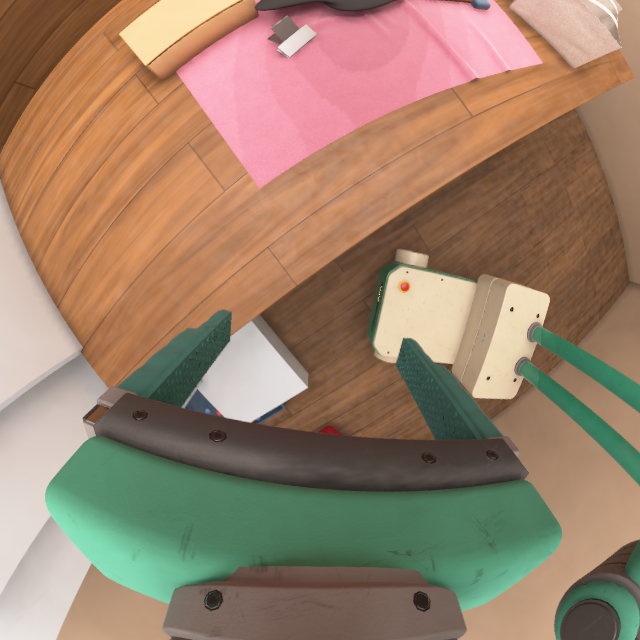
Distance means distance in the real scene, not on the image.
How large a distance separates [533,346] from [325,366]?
36.26 inches

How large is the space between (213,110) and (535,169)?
59.93 inches

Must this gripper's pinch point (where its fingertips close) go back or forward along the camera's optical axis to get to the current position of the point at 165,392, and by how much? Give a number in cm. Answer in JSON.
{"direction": "back", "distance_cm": 10.6}

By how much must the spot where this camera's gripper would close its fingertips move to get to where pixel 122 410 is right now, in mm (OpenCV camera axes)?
(-54, 11, -144)

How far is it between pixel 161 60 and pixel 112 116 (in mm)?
161

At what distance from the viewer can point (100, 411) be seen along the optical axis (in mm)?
72

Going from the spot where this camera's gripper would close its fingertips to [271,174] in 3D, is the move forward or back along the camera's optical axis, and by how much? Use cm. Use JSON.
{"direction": "forward", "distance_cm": 19.3}

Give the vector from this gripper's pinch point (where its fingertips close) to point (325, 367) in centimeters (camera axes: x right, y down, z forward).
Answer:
(2.9, 21.1, 111.6)

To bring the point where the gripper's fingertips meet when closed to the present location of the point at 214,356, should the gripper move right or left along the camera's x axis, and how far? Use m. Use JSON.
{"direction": "left", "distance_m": 0.065}

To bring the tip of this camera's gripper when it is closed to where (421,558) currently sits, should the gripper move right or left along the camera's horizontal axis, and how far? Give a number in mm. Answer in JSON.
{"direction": "right", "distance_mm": 22}

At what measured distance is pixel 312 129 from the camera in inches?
14.91

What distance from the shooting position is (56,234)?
0.41m

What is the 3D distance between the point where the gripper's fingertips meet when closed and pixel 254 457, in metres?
0.15

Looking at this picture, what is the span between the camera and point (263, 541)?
0.04 m

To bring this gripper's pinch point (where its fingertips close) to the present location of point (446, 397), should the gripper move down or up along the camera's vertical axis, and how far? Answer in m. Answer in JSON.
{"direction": "down", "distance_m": 0.024}

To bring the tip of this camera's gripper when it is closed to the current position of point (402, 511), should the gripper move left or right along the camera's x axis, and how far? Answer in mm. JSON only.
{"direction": "right", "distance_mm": 21}

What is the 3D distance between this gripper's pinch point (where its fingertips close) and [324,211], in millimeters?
283

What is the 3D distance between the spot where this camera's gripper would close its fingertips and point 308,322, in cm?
104.8

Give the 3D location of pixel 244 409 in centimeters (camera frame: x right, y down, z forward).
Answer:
(-35.3, 41.9, 124.4)

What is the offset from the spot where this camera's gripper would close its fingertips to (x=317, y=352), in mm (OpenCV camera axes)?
(-9, 136, 1092)
